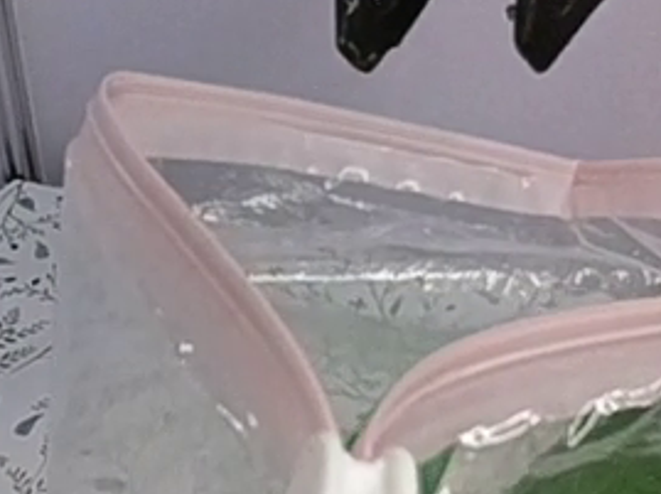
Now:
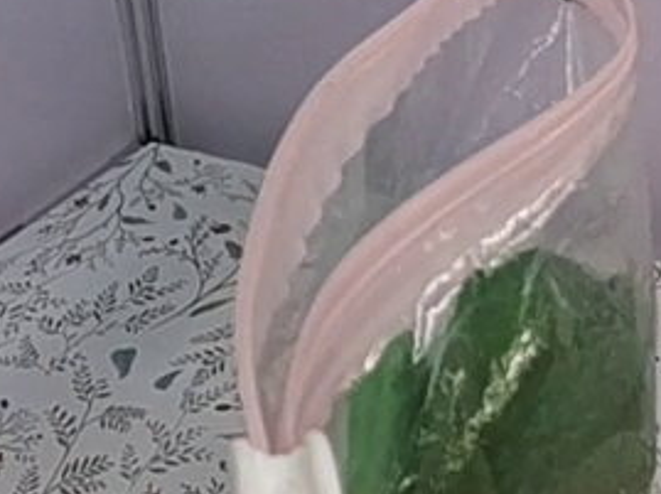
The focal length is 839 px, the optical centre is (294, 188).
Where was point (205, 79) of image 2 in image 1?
[67, 113]
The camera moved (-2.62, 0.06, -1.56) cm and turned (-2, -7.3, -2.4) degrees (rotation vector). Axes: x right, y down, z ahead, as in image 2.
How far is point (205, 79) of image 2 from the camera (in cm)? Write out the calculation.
Match in image 1: (67, 113)
Lens distortion: too large to triangulate
Depth by eye ≈ 85.1 cm
